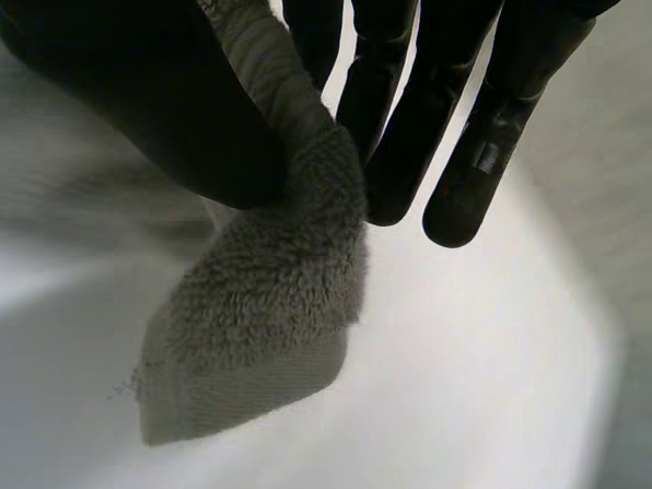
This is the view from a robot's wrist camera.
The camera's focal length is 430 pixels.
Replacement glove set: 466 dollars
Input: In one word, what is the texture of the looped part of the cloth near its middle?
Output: Fuzzy
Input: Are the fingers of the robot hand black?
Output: Yes, they are black.
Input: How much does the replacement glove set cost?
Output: The replacement glove set costs 466 dollars.
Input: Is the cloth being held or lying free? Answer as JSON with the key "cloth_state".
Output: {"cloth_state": "held"}
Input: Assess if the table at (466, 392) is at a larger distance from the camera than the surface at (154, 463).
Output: yes
